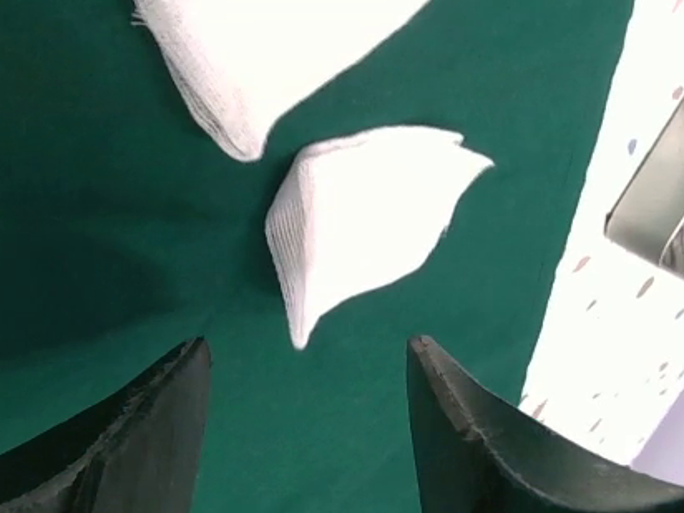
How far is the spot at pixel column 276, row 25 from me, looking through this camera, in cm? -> The spot at pixel column 276, row 25 sits about 12.8 cm away.
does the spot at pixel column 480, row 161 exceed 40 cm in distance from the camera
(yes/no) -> No.
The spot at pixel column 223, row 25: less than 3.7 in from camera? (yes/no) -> No.
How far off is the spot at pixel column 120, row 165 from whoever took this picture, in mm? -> Somewhere near 127 mm.
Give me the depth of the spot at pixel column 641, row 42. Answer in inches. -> 9.3 in.
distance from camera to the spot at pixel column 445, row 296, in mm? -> About 235 mm.
